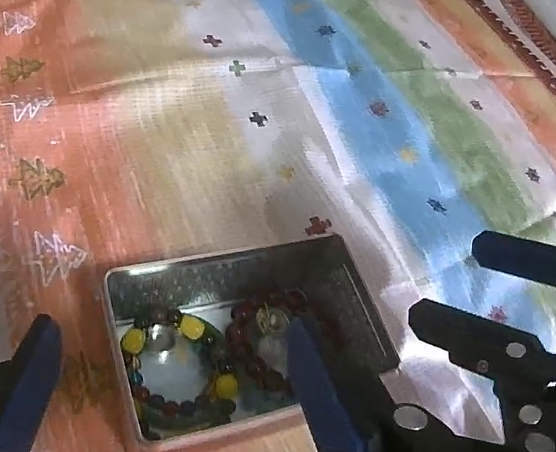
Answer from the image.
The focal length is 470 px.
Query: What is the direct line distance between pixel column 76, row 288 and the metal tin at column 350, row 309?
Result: 16.8 cm
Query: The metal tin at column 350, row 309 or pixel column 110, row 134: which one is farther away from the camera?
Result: pixel column 110, row 134
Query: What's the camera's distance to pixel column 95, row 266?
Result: 28.7 cm
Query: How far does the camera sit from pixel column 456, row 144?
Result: 49.4 cm
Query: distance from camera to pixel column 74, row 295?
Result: 26.9 cm
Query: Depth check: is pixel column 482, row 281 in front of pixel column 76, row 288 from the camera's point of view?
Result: nope
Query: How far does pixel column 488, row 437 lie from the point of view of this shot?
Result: 29.2 cm
